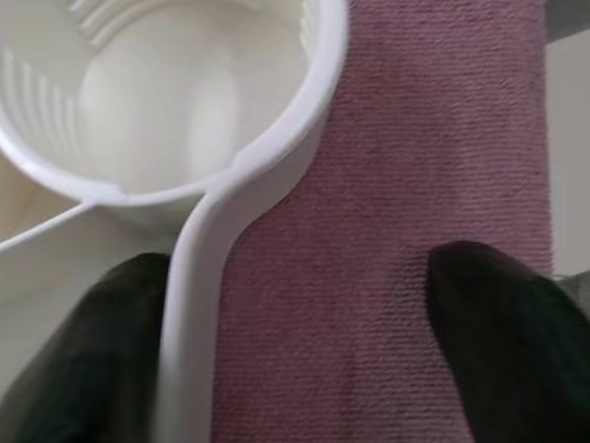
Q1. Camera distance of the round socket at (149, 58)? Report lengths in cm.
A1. 10.9 centimetres.

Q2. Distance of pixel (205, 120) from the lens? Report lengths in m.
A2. 0.109 metres.

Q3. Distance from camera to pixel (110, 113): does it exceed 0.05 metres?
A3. Yes.

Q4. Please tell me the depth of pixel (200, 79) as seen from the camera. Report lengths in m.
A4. 0.110 metres.

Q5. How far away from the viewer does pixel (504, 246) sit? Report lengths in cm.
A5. 10.2 centimetres.

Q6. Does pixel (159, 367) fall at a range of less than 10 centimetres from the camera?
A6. Yes.

